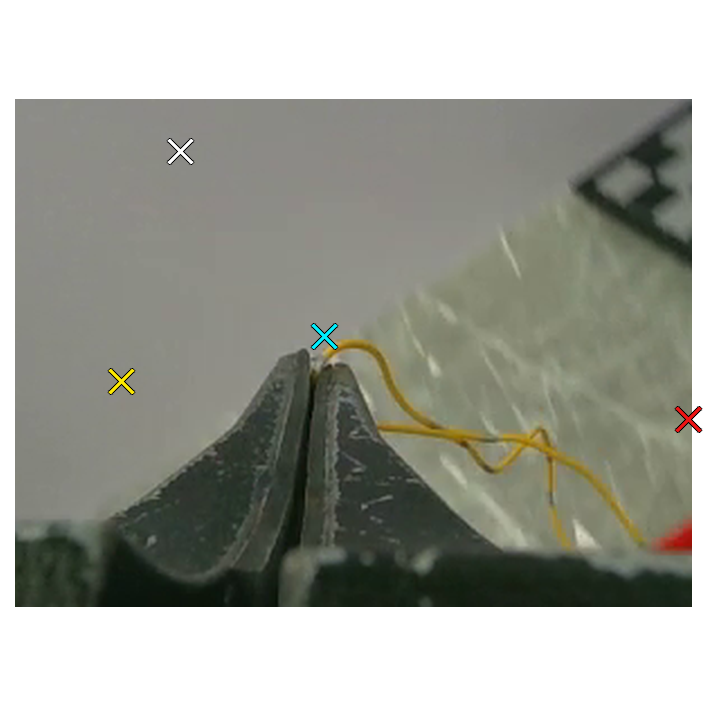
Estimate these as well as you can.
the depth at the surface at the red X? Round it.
58cm.

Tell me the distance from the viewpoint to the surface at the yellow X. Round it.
71cm.

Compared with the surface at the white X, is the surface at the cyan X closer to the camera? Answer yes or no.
No.

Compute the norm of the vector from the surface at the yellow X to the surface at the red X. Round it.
43cm.

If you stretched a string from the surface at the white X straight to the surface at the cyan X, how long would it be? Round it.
22cm.

